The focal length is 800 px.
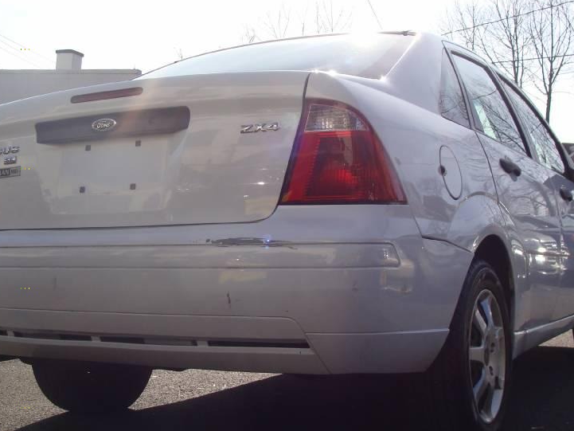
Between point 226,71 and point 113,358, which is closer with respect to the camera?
point 113,358

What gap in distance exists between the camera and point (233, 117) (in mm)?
2542

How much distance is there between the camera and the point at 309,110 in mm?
2469

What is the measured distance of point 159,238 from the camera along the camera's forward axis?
2496mm

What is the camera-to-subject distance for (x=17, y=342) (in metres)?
2.81

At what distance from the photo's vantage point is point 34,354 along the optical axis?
2.82 metres

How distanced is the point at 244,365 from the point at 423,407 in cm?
68

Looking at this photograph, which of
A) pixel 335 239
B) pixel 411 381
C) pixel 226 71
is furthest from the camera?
pixel 226 71

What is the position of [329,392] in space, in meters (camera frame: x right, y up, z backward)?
(0.22, -0.92, -4.19)

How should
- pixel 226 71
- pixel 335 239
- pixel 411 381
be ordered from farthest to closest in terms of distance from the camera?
pixel 226 71
pixel 411 381
pixel 335 239

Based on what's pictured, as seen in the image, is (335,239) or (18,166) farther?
(18,166)

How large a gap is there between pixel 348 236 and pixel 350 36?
1434 mm

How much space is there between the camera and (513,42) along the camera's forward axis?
25.4 meters

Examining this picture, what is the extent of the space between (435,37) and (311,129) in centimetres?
119

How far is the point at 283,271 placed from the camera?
7.58ft

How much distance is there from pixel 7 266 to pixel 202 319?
2.55 feet

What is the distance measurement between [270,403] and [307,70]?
179 centimetres

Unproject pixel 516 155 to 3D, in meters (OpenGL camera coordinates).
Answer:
(1.06, 0.28, -3.72)

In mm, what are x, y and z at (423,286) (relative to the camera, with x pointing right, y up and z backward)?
(417, -215, -2452)

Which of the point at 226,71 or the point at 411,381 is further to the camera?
the point at 226,71

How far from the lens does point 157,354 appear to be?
2.56m

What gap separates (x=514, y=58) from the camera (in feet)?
83.7

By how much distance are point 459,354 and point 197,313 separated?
909 mm
